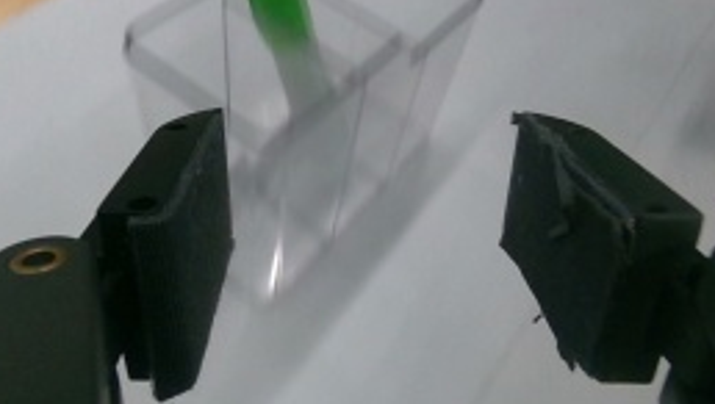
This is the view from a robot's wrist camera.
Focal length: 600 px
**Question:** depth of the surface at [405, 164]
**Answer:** 0.286 meters

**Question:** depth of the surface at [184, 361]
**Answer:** 0.086 meters

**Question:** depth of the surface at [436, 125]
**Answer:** 0.303 meters

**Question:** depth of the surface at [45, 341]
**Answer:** 0.061 meters

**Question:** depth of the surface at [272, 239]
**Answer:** 0.220 meters

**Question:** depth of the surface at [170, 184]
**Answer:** 0.086 meters

